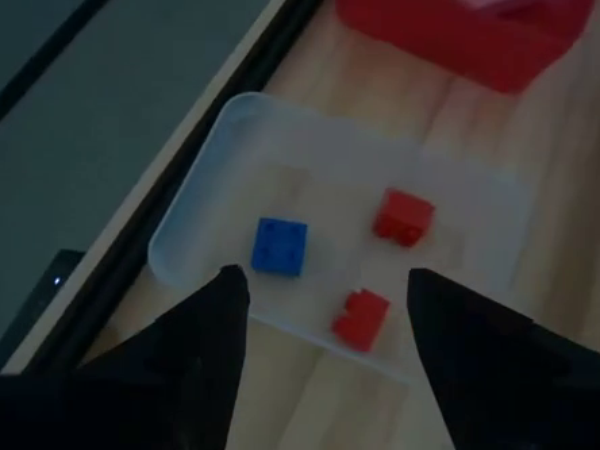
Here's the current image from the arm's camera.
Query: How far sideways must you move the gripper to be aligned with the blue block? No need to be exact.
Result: Left 2 cm.
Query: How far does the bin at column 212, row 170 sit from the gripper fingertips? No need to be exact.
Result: About 18 cm.
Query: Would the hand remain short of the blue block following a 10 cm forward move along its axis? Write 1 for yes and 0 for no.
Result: 1
